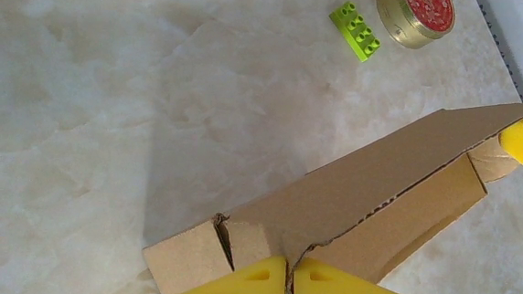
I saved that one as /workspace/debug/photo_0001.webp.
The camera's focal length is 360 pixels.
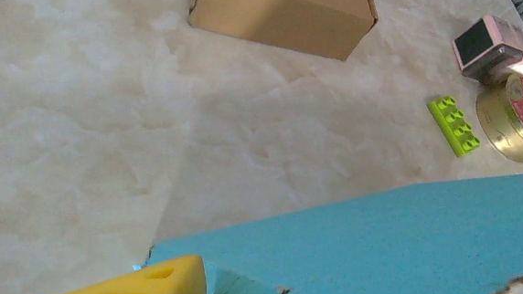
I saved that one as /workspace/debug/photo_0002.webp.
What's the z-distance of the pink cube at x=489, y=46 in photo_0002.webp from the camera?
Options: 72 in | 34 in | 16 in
16 in
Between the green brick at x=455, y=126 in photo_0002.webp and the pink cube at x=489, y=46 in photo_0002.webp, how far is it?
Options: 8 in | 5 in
5 in
